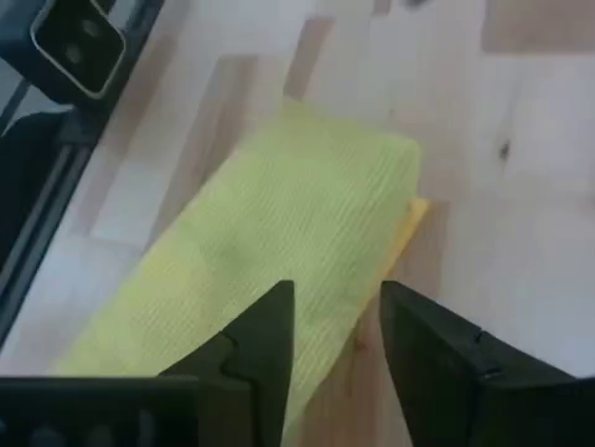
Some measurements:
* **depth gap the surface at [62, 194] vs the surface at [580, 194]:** 6.3 cm.
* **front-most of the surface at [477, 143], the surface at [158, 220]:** The surface at [477, 143].
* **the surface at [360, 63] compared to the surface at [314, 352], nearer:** The surface at [314, 352].
